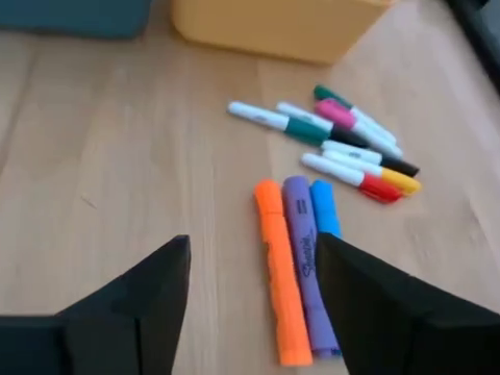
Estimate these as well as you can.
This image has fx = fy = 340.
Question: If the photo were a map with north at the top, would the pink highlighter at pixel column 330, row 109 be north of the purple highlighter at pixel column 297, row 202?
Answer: yes

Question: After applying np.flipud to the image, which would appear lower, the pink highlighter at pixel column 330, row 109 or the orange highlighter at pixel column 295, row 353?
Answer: the pink highlighter

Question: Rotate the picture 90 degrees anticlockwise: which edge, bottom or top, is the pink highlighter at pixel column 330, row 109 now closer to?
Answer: top

